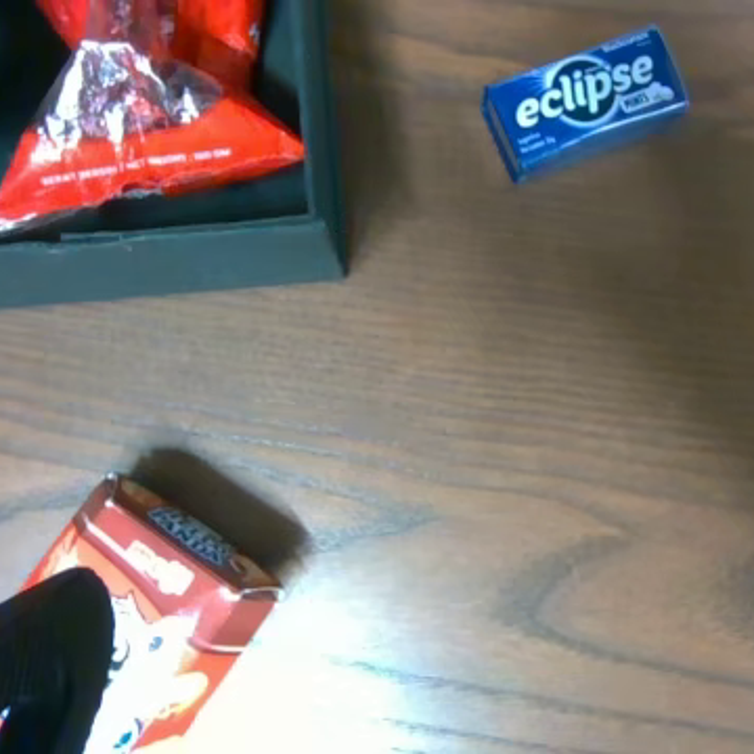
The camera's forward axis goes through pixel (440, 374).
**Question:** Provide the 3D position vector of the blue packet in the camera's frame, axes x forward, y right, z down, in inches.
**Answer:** (10.7, 2.4, -4.3)

